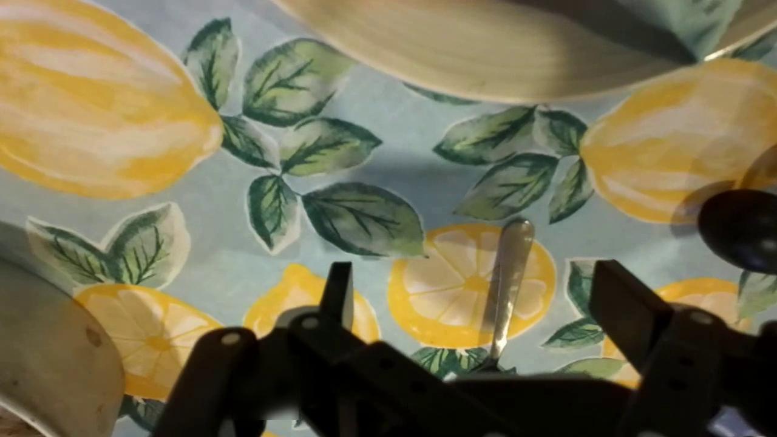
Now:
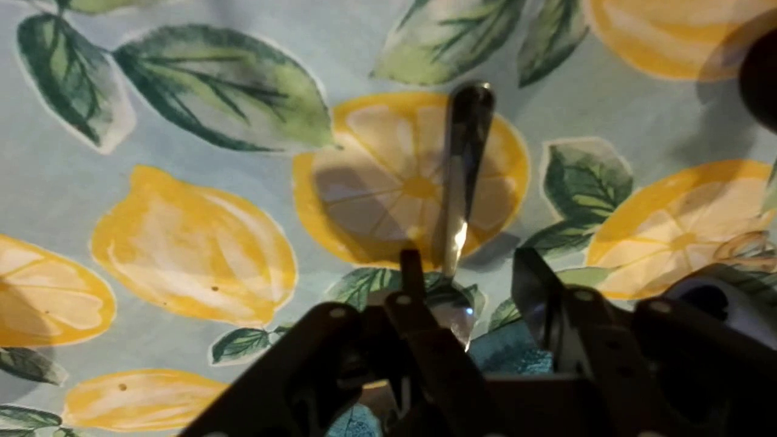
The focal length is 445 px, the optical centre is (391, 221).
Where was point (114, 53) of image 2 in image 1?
[303, 196]
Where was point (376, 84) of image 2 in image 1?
[456, 218]
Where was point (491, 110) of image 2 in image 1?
[531, 237]
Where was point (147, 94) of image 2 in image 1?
[313, 219]
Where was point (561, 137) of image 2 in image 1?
[578, 256]
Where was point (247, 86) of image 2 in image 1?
[376, 216]
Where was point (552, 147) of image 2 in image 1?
[572, 262]
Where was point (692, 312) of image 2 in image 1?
on the gripper
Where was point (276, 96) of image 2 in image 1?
[392, 223]
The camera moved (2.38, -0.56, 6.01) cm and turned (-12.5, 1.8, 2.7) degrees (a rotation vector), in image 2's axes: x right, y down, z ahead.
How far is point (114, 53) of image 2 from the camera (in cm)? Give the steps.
In image 1: (303, 196)
Lens distortion: small
Corrected for the turn = (303, 196) rotated by (12.5, -1.8, -2.7) degrees = (281, 100)
Shift in x = 281 - 114 = 167 px
Pixels from centre = 281 - 391 = -110 px
Depth = (focal length · move right - pixels from centre · move ahead) / shift = (445 · 2.38 - (-110) · 6.01) / 167 = (1059.1 - (-661.1)) / 167 = 1720.2 / 167 = 10.3 cm
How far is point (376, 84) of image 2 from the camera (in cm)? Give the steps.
In image 1: (456, 218)
Lens distortion: small
Corrected for the turn = (456, 218) rotated by (12.5, -1.8, -2.7) degrees = (441, 117)
Shift in x = 441 - 376 = 65 px
Pixels from centre = 441 - 391 = 50 px
Depth = (focal length · move right - pixels from centre · move ahead) / shift = (445 · 2.38 - 50 · 6.01) / 65 = (1059.1 - 300.5) / 65 = 758.6 / 65 = 11.7 cm
